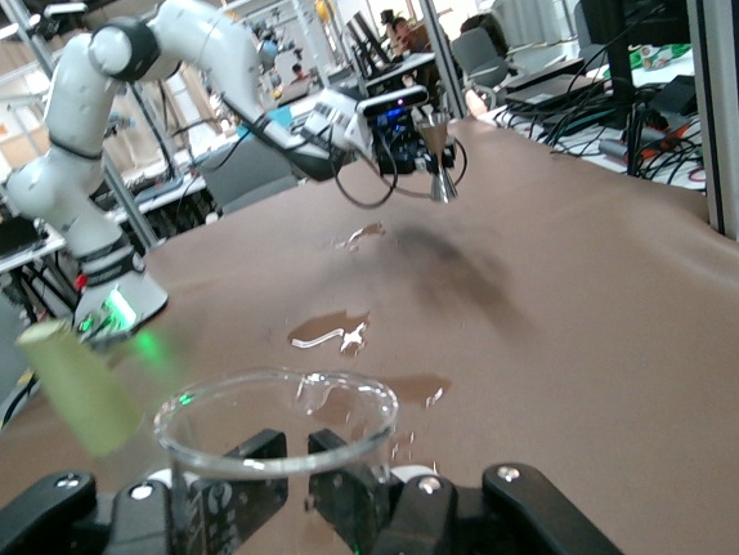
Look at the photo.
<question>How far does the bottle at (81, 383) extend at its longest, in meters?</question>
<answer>0.160 m</answer>
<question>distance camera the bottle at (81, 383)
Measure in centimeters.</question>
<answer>52.7 cm</answer>
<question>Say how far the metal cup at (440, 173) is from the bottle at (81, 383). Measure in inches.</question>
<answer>21.8 in</answer>
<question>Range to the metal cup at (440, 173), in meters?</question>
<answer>0.755 m</answer>
